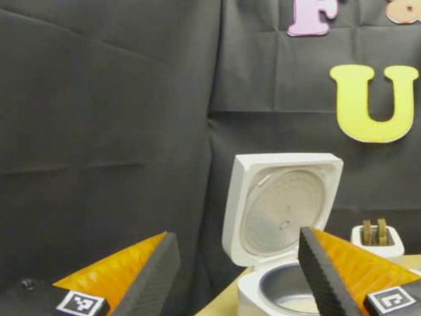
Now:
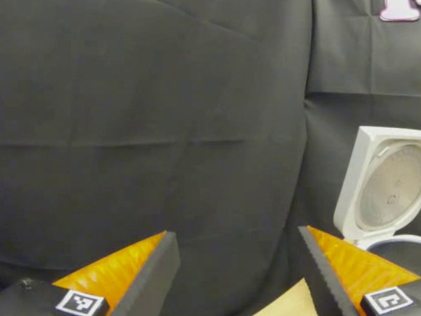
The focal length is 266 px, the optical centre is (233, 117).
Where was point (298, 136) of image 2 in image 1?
[202, 157]
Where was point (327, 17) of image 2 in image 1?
[235, 33]
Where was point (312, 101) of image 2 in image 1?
[216, 120]
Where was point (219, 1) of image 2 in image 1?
[115, 19]
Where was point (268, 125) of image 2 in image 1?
[167, 147]
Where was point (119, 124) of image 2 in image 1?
[9, 152]
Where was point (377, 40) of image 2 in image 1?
[283, 56]
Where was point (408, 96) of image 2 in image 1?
[313, 112]
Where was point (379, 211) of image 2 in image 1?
[272, 237]
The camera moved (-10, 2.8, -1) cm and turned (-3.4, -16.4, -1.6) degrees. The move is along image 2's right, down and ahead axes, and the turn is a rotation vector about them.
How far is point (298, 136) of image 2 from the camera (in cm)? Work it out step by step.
Same point in image 1: (202, 157)
Lens distortion: too large to triangulate
Estimated depth ≈ 113.7 cm
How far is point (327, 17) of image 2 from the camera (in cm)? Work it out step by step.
Same point in image 1: (235, 33)
Lens distortion: too large to triangulate
Estimated depth ≈ 120.6 cm
